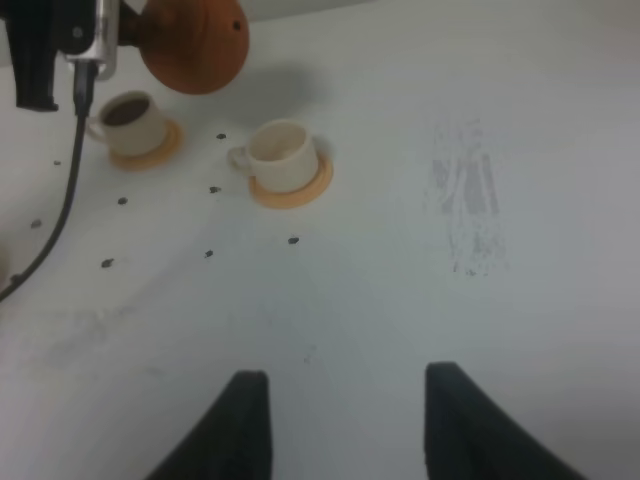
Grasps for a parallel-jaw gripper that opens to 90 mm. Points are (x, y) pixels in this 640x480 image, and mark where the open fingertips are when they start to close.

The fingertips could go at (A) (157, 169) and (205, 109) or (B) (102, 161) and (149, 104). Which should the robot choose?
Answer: B

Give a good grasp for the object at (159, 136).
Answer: [[93, 154], [174, 115]]

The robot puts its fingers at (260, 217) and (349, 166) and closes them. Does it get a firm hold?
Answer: No

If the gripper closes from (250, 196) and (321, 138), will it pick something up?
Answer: Yes

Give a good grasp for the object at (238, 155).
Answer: [[239, 182], [320, 147]]

